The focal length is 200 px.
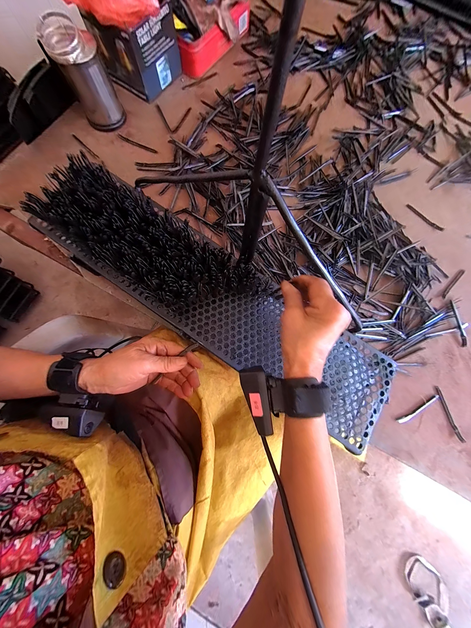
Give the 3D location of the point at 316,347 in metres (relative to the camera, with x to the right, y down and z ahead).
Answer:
(0.078, 0.032, 0.192)

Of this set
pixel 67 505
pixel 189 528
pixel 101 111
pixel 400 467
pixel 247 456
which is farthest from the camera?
pixel 400 467

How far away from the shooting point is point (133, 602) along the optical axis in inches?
7.04

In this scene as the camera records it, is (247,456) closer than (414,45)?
Yes

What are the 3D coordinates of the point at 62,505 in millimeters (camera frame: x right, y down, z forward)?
(-179, 198, 205)

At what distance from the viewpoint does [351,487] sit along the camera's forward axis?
32.37 inches

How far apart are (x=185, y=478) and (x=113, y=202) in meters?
0.431

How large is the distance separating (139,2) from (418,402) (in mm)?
893

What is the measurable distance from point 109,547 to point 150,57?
0.797 meters

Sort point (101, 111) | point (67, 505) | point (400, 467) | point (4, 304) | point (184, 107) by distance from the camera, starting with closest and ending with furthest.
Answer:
point (67, 505), point (101, 111), point (184, 107), point (4, 304), point (400, 467)

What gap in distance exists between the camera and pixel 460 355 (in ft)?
1.299

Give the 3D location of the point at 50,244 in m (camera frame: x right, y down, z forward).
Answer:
(-0.365, -0.137, 0.393)

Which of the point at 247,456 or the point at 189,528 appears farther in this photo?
the point at 247,456

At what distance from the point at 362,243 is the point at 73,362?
1.727 ft

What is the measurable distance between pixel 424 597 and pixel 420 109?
1.620 metres

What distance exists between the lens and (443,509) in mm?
843

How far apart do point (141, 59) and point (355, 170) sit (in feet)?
1.653

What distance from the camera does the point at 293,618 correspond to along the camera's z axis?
14.7cm

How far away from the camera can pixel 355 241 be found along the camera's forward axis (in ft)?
1.356

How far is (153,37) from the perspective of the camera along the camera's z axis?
15.81 inches

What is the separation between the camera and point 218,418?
1.315 ft

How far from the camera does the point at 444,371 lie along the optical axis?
15.24 inches

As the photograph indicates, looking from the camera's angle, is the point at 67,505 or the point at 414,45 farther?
the point at 414,45
